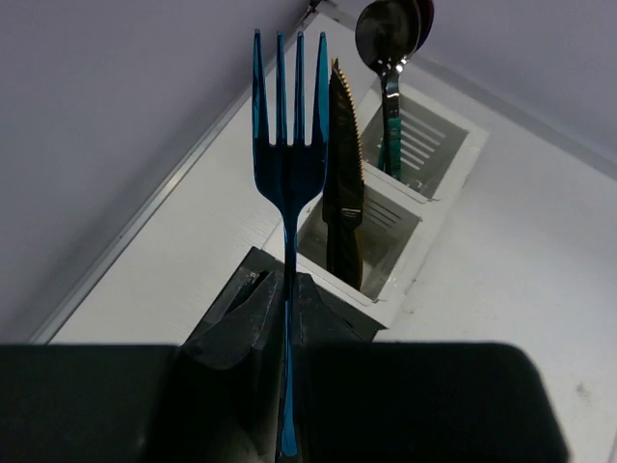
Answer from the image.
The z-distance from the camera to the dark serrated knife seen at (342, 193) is 28 cm.
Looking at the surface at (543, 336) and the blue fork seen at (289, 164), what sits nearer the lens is the blue fork seen at (289, 164).
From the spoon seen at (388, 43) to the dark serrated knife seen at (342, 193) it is 11 cm.
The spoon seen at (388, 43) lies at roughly 27 cm from the camera.
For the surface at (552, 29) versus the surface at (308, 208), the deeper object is the surface at (552, 29).
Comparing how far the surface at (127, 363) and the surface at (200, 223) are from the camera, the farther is the surface at (200, 223).
